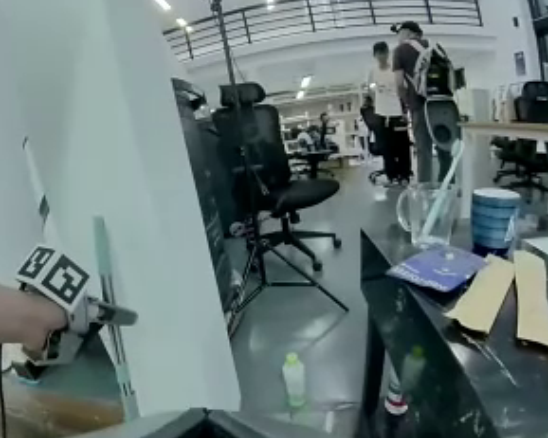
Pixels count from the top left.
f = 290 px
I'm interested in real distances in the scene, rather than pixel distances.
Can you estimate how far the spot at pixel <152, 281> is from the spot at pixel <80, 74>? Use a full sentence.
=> Taking depth into account, the spot at pixel <80, 74> and the spot at pixel <152, 281> are 35.1 centimeters apart.
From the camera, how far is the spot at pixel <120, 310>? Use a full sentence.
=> The z-distance from the camera to the spot at pixel <120, 310> is 38.2 centimeters.
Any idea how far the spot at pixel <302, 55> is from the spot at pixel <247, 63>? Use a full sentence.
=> The distance of the spot at pixel <302, 55> from the spot at pixel <247, 63> is about 109.2 centimeters.
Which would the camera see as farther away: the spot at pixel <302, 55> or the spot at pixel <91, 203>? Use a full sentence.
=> Between the spot at pixel <91, 203> and the spot at pixel <302, 55>, the one that lies farther from the camera is the spot at pixel <302, 55>.
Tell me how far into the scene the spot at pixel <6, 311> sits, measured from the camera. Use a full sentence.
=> Looking through the camera, the spot at pixel <6, 311> is about 23.4 centimeters away.
